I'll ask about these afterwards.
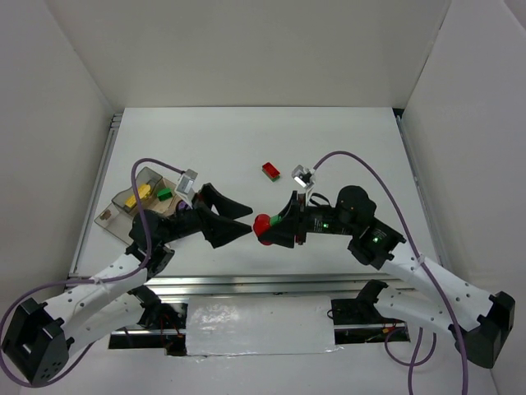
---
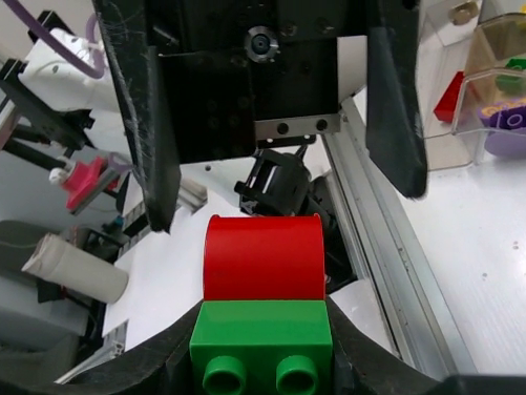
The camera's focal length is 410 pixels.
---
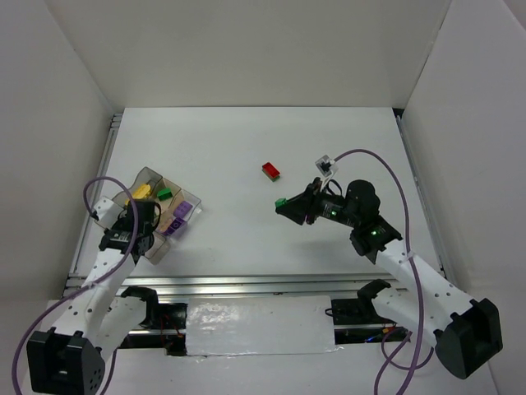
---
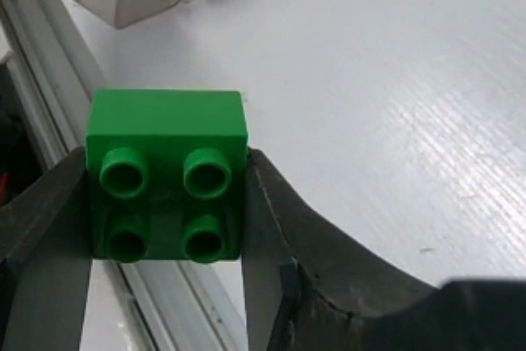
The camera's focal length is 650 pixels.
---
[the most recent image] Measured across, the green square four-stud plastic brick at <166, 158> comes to 3 centimeters.
